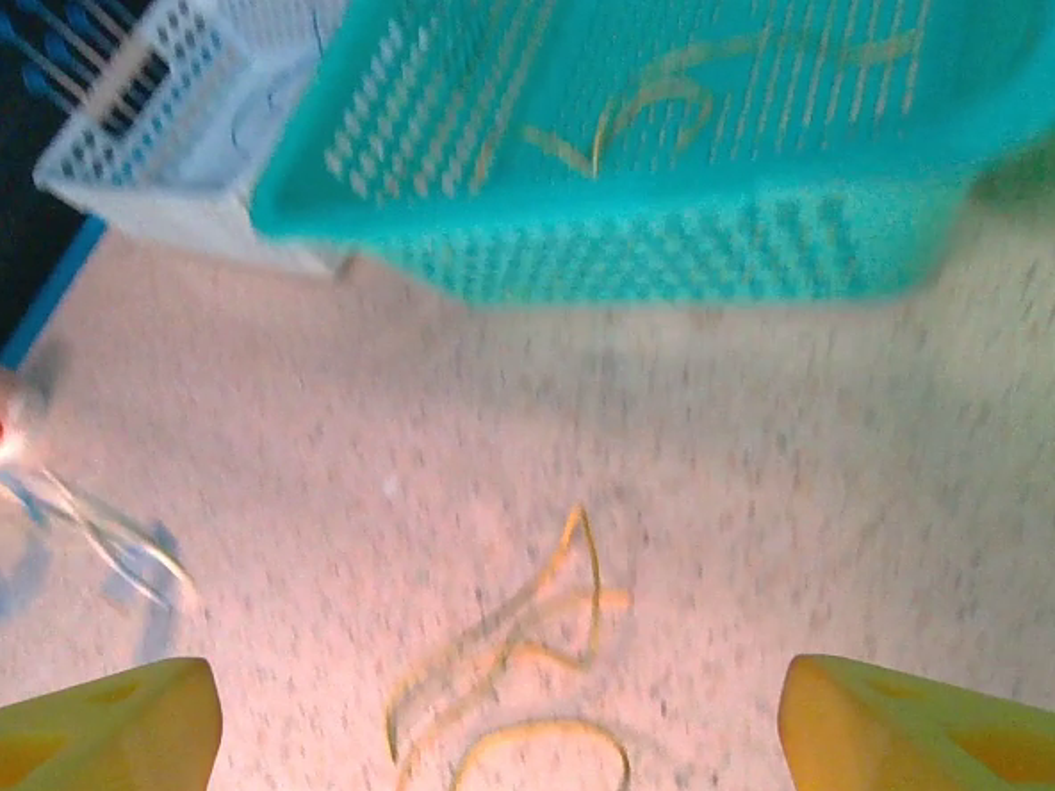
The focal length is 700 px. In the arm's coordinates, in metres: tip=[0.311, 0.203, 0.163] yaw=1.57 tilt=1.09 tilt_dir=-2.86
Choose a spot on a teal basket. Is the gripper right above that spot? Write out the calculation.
Teal basket: pixel (681, 268)
Spot straight below the gripper: (734, 783)
Gap right in the picture ≈ 0.022 m, ignoring height (the point only appears left of the landing spot because of the viewpoint)
Gap up in the picture ≈ 0.152 m
Picture right, in the arm's axes = (cos(yaw), sin(yaw)) = (cos(1.57), sin(1.57)) = (0.001, 1.000)
Picture up, in the arm's axes = (-sin(yaw), cos(yaw)) = (-1.000, 0.001)
Move = gap right × picture right + gap up × picture up = 0.022 × (0.001, 1.000) + 0.152 × (-1.000, 0.001) = (-0.152, 0.022) m
Goal = tip + move = (0.311, 0.203) + (-0.152, 0.022) = (0.159, 0.225) m
Distance to move = √((-0.152)² + 0.022²) = 0.154 m
Lined up (within 0.02 m)? 0.154 ≥ 0.02, so no
